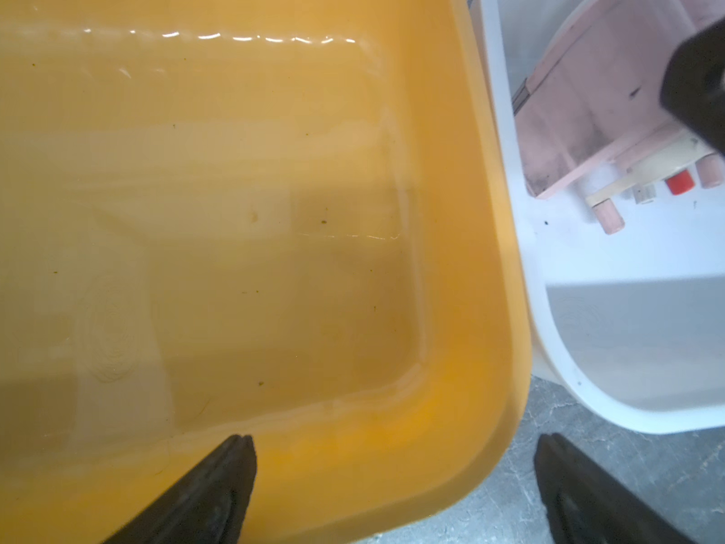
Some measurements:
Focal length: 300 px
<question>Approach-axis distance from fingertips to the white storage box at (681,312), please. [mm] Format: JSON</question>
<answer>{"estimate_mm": 112}</answer>
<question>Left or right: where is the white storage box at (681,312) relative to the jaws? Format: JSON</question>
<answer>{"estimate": "right"}</answer>
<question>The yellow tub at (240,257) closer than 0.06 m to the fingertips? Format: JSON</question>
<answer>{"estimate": false}</answer>
